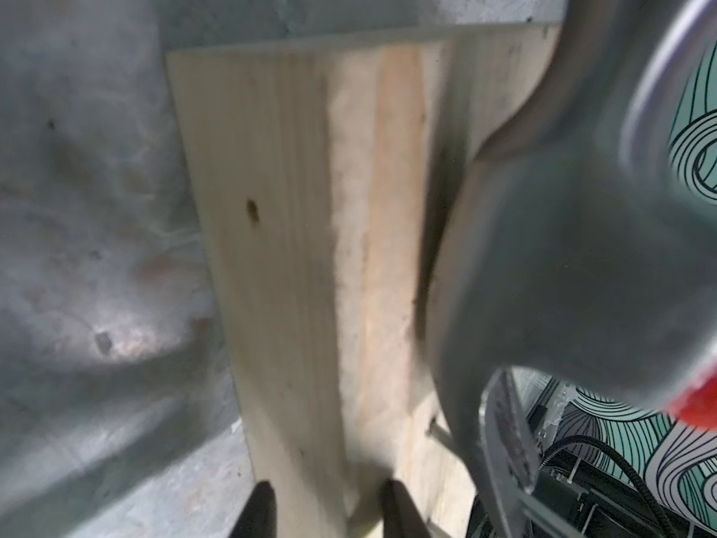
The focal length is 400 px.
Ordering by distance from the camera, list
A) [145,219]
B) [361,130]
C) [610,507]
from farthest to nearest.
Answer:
[610,507] → [145,219] → [361,130]

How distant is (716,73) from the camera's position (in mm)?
473

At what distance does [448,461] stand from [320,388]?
70 mm

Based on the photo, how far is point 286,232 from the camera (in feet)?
0.199

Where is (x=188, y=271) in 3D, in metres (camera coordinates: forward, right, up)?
(0.082, -0.036, -0.001)

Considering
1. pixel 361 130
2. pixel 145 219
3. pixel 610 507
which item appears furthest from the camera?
pixel 610 507

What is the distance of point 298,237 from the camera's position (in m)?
0.059

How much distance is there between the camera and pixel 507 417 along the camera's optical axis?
0.288 ft

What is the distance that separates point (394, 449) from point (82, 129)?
0.083 meters

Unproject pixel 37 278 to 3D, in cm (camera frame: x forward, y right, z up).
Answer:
(6.1, -5.3, -0.2)

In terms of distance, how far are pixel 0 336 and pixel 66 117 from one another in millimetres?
34

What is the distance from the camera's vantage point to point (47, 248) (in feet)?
0.201

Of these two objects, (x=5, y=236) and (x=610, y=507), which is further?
(x=610, y=507)

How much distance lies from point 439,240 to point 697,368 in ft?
0.131

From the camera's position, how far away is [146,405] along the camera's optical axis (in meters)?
0.084

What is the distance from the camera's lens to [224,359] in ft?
0.317

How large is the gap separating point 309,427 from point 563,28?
7.6cm

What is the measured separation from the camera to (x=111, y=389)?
3.02 inches

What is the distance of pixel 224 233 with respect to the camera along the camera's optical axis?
7.5 cm

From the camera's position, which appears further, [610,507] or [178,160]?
[610,507]

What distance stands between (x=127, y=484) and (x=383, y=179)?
85mm

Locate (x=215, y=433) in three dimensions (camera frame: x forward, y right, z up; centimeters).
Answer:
(10.2, -3.8, -4.0)
